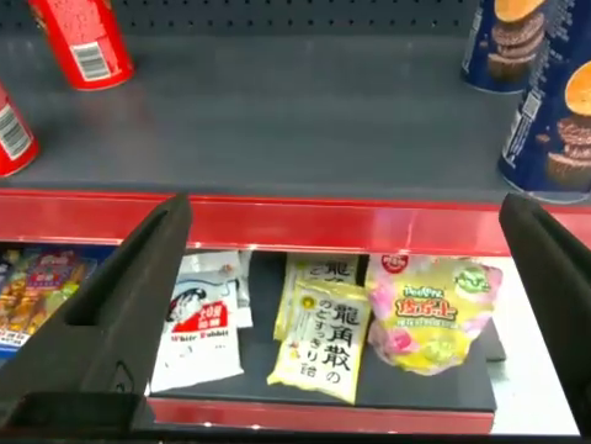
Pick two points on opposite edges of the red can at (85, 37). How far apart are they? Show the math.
Real size ≈ 6.6 cm
Edge pixels: (52, 50), (117, 26)
Apparent size = √((117 - 52)² + (50 - 26)²) = 69 px
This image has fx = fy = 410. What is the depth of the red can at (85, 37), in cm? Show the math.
Distance from the camera = focal length × real size / apparent size = 410 × 6.6 / 69 = 39.2 cm
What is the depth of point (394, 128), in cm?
33.8
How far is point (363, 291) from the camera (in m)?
0.700
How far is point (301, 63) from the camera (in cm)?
44.0
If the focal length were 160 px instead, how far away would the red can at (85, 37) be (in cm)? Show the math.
Distance from the camera = focal length × real size / apparent size = 160 × 6.6 / 69 = 15.3 cm
